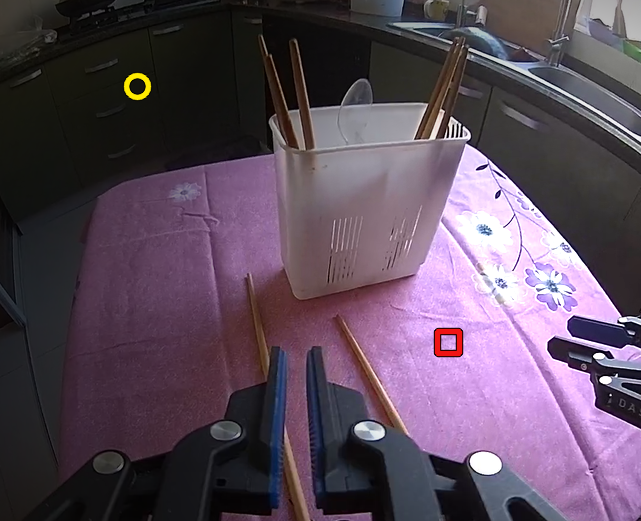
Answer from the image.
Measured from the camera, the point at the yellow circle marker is 137.4 centimeters away.
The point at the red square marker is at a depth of 31.5 centimeters.
